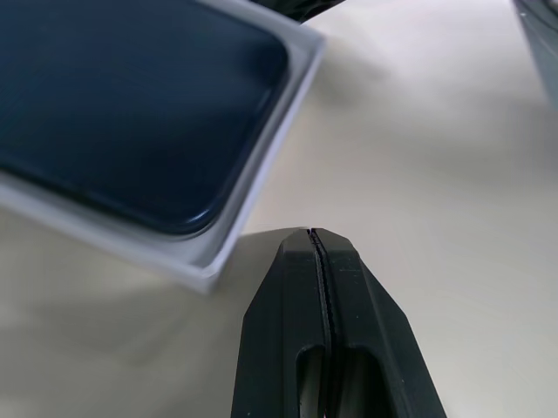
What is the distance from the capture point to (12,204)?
85 mm

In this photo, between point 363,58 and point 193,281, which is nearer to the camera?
point 193,281

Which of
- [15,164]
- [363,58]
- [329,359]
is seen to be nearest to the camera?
[329,359]

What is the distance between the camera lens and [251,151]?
4.02 inches

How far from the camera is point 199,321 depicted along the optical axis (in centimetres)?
8.8

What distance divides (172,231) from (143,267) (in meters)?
0.014

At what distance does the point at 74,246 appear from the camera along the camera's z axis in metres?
0.088

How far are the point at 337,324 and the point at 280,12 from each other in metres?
0.121

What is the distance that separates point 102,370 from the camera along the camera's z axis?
8.1cm

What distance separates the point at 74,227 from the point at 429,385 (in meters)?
0.087

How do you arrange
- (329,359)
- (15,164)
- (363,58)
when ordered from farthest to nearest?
(363,58) > (15,164) > (329,359)

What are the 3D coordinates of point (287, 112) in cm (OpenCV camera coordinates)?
(0.3, -3.4, 11.8)

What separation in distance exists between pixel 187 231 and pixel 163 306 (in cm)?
2.1

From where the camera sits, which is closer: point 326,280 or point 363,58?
point 326,280

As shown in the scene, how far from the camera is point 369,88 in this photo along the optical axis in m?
0.140

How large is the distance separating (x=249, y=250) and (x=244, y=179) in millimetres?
20

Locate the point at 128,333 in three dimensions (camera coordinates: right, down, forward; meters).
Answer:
(-0.038, 0.031, 0.085)

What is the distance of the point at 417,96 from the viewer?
0.482 feet

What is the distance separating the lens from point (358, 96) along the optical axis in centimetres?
13.6

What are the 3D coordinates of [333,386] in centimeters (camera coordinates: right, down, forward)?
(1.0, 3.2, 6.2)

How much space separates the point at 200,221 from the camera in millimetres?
88

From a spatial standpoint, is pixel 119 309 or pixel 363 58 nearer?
pixel 119 309

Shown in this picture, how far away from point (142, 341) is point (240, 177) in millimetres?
50
